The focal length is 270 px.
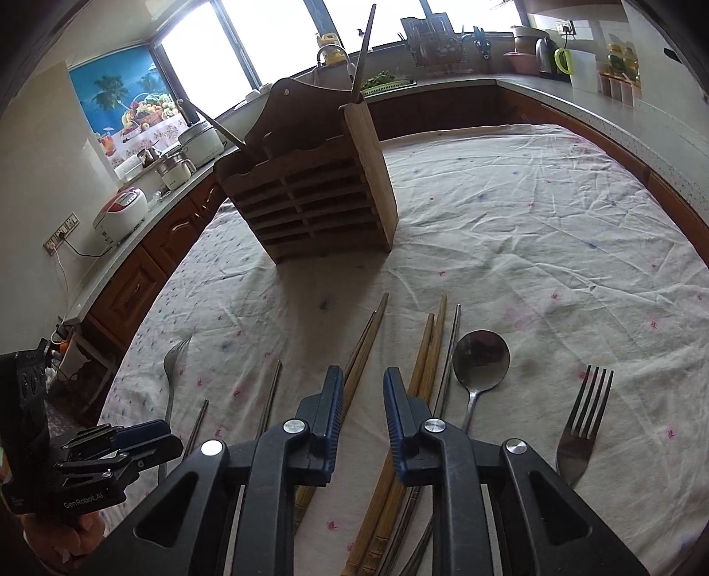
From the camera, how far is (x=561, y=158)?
274 mm

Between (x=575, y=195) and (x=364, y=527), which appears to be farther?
(x=575, y=195)

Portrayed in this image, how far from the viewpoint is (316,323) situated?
22.1cm

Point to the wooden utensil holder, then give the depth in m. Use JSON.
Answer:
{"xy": [310, 196], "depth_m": 0.224}

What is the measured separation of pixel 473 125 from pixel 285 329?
120.3 centimetres

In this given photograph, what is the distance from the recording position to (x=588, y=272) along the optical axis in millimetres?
160

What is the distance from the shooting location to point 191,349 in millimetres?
256

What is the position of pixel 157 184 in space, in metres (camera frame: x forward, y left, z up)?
(1.288, 1.318, 0.775)

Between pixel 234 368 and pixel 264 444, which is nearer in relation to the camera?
pixel 264 444

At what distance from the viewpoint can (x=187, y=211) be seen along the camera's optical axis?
1.045 m

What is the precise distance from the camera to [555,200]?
0.737ft

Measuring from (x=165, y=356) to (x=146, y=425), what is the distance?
0.104 meters

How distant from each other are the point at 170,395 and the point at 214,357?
7.1 centimetres

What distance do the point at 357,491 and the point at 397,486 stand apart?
0.076 ft

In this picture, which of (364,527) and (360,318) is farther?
(360,318)

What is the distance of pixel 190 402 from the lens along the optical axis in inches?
8.21

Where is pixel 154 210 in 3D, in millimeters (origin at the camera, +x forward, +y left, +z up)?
(1006, 1017, 461)

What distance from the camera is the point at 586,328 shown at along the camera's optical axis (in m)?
0.136

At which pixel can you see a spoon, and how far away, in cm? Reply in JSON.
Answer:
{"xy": [481, 354], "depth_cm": 14.5}

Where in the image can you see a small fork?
(583, 416)

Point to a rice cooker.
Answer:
(121,212)
